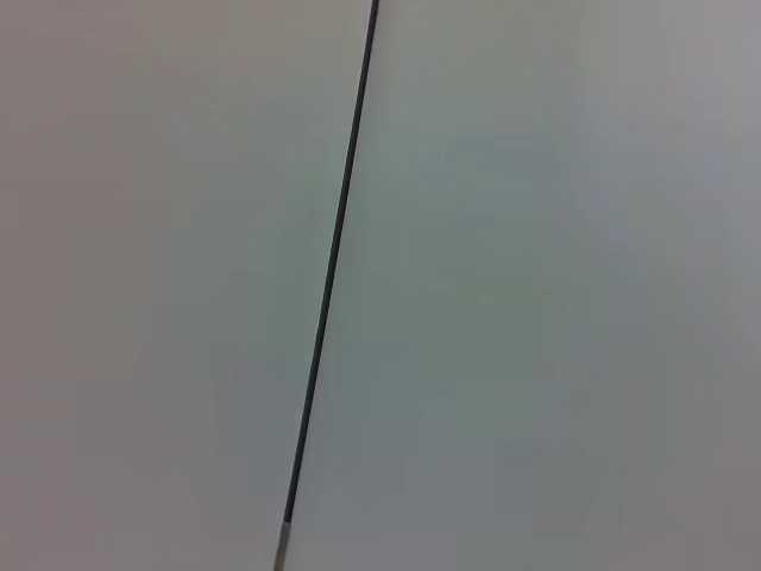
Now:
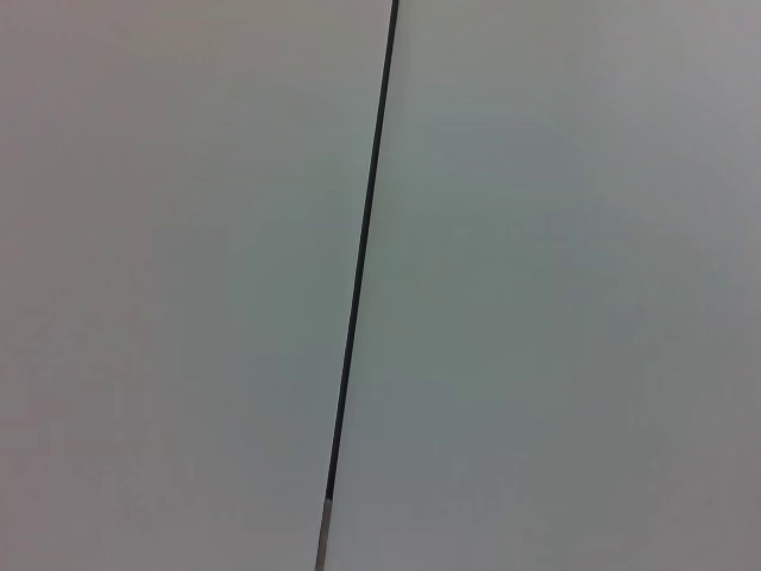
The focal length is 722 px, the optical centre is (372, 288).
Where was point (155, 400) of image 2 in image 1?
[104, 410]
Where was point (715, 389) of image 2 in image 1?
[693, 418]
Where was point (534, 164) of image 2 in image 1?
[514, 179]
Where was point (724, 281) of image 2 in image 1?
[705, 306]
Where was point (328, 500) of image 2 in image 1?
[286, 523]
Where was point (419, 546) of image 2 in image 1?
out of view
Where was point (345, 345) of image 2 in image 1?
[311, 359]
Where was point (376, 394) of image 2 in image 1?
[342, 411]
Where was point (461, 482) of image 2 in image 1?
[428, 507]
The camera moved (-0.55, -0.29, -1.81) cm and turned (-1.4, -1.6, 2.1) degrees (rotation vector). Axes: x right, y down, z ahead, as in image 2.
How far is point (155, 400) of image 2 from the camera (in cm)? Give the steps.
Same point in image 1: (104, 410)
Lens distortion: small
With the camera's turn undone = (104, 410) rotated by (1.4, 1.6, -2.1) degrees = (132, 400)
Shift in x = 132 − 155 = -23 px
Pixels from centre = 132 − 372 = -240 px
Depth = (focal length × move right − pixels from centre × move ahead) / shift = (722 × (-0.55) − (-240) × (-1.81)) / (-23) = (-397.1 − 434.4) / (-23) = -831.5 / (-23) = 36.2 cm
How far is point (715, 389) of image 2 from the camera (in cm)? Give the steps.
Same point in image 1: (693, 418)
Lens distortion: small
With the camera's turn undone = (693, 418) rotated by (1.4, 1.6, -2.1) degrees = (720, 389)
Shift in x = 720 − 715 = 5 px, too small to triangulate
Depth by eye ≈ 41.9 cm
